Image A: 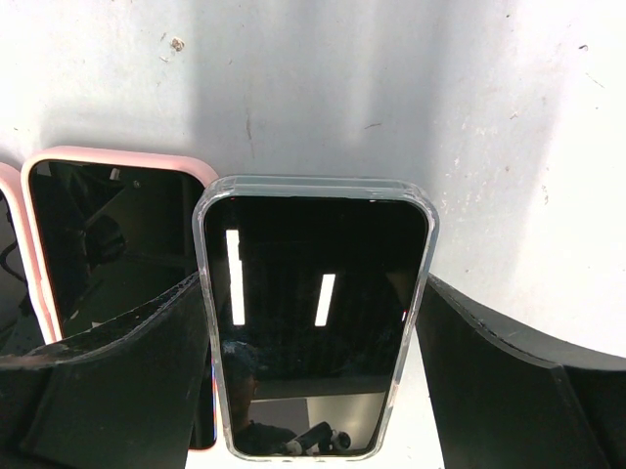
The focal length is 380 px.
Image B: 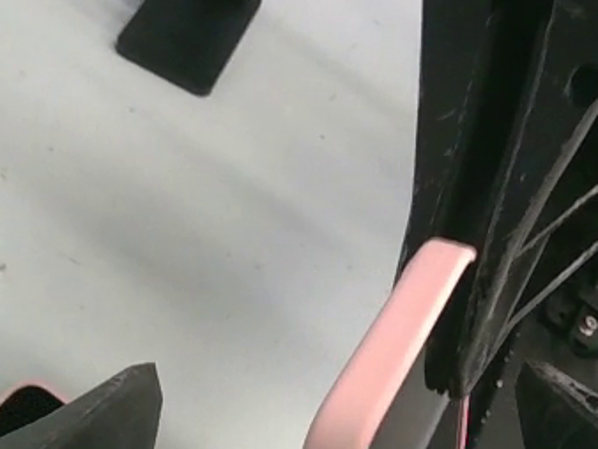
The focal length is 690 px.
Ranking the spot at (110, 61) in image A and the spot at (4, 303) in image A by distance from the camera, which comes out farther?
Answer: The spot at (4, 303) in image A.
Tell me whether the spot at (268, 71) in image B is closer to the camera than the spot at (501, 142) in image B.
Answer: Nope.
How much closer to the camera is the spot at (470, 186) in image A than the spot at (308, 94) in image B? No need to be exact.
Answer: 0.38 m.
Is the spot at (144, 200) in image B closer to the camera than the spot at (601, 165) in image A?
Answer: Nope.
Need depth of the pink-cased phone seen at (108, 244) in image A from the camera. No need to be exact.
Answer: 0.16 m.
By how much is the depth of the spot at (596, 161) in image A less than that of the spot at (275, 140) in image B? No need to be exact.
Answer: 0.35 m.
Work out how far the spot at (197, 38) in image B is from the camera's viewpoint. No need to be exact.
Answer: 0.51 m.
